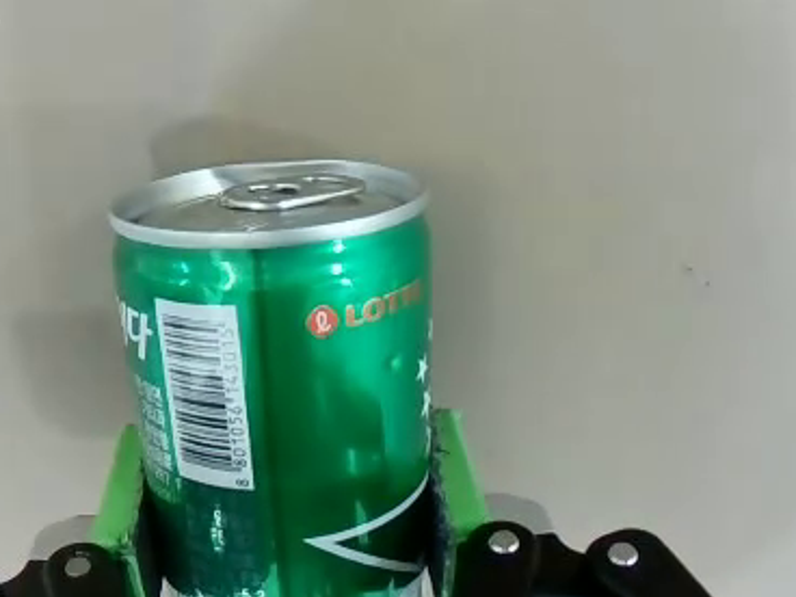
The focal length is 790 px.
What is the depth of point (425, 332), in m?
0.132
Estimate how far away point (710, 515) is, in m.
0.164
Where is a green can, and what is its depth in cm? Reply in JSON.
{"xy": [275, 280], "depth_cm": 11.7}
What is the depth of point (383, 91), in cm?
13.9
